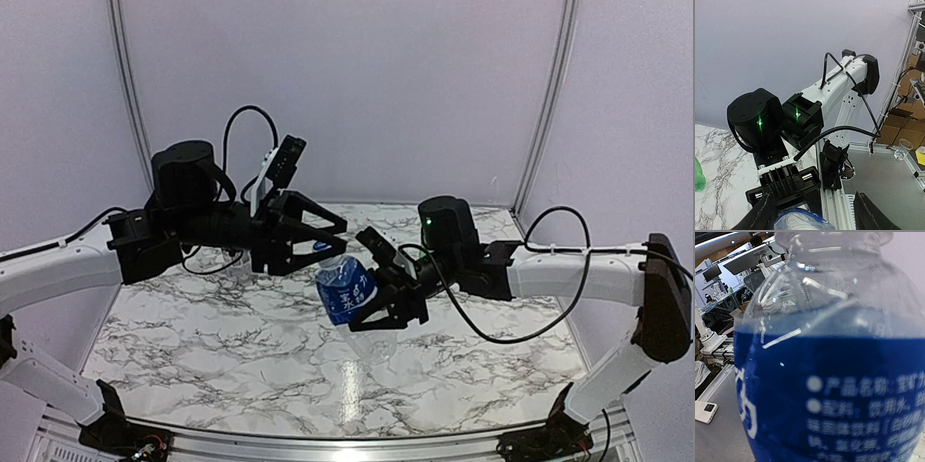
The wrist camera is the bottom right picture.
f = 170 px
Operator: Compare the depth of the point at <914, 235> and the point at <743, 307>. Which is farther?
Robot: point at <743, 307>
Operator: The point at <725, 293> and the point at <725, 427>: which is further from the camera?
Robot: point at <725, 293>
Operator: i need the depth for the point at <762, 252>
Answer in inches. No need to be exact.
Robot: 32
